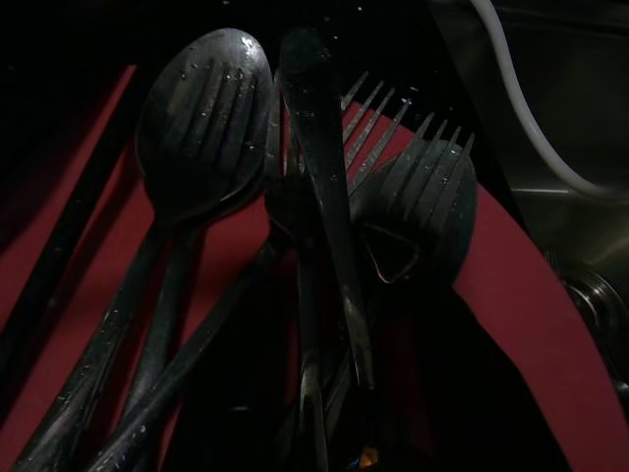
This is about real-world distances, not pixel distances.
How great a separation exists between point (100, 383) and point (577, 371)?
0.117 meters

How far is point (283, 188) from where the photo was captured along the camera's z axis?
103 millimetres

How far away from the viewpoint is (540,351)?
10.9 centimetres

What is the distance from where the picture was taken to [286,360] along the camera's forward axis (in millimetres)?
86

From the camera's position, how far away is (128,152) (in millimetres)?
116

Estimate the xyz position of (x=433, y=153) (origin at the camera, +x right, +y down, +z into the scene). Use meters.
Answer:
(0.033, -0.023, 0.115)

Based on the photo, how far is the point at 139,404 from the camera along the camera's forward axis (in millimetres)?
80

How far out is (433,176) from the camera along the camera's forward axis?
0.111 m

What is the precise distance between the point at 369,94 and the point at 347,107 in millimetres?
13

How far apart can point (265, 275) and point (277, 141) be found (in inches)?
1.40

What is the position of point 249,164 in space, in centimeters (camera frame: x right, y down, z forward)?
(-1.8, -1.9, 10.9)

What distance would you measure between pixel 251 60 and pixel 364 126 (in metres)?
0.040

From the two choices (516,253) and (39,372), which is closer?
(39,372)

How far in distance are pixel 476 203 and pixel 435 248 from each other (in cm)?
2.1

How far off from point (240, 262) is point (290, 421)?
0.043m

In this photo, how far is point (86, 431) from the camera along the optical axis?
8.2 centimetres

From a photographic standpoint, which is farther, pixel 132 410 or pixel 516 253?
pixel 516 253

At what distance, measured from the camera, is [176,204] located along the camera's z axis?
0.112m

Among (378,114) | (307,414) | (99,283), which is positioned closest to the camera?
(307,414)

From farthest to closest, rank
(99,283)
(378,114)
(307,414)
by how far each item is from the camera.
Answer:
(378,114) > (99,283) > (307,414)

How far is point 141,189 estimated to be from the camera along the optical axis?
4.42 inches

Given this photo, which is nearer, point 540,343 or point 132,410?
point 132,410

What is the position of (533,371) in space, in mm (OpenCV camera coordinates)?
(58, 37, 107)
